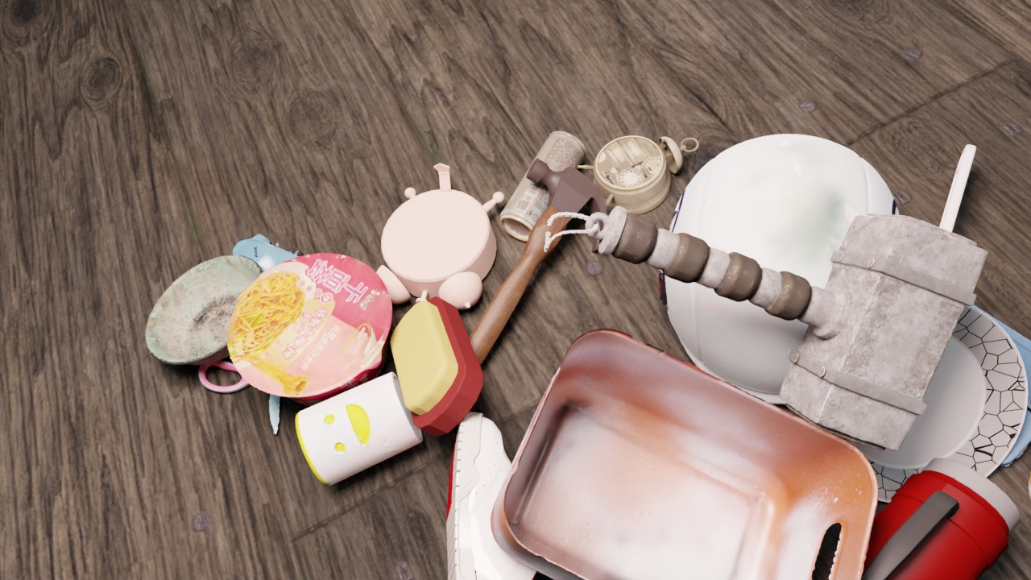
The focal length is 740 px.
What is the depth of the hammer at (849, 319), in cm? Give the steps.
Edges: (551, 213), (928, 387)
Actual size across the view ≈ 32.7 cm
Apparent size = sqrt((928 - 551)^2 + (387 - 213)^2) = 415 px
Distance = focal length * actual size / apparent size = 740 * 32.7 / 415 = 58.3 cm
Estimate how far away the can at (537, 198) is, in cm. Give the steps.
Edges: (574, 135), (507, 233)
Actual size across the view ≈ 14.3 cm
Apparent size = sqrt((574 - 507)^2 + (233 - 135)^2) = 119 px
Distance = focal length * actual size / apparent size = 740 * 14.3 / 119 = 88.9 cm
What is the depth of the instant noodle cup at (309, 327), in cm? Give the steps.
Edges: (228, 328), (391, 328)
Actual size across the view ≈ 18.2 cm
Apparent size = 391 - 228 = 163 px
Distance = focal length * actual size / apparent size = 740 * 18.2 / 163 = 82.6 cm
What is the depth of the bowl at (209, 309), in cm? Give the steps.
Edges: (220, 256), (175, 365)
Actual size across the view ≈ 14.1 cm
Apparent size = sqrt((220 - 175)^2 + (365 - 256)^2) = 118 px
Distance = focal length * actual size / apparent size = 740 * 14.1 / 118 = 88.4 cm
